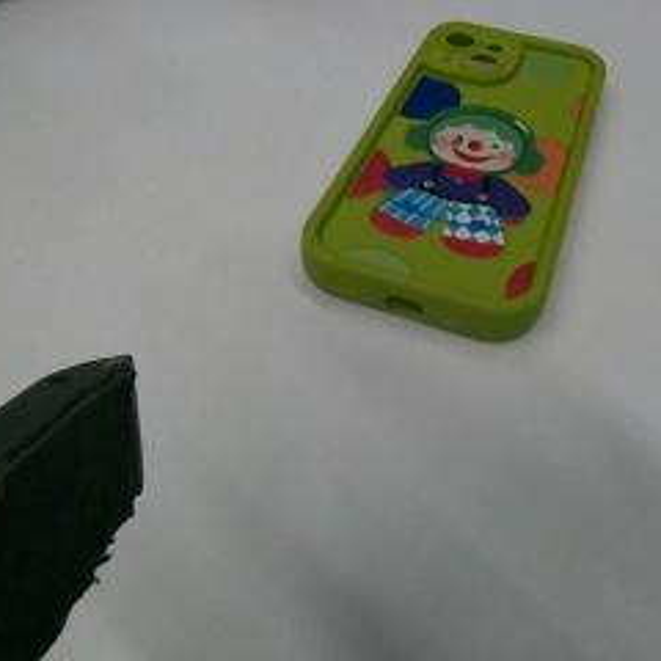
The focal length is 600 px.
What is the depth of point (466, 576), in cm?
13.6
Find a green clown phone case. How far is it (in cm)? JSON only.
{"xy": [433, 227], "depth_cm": 18.6}
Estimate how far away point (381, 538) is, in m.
0.141
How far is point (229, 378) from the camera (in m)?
0.167
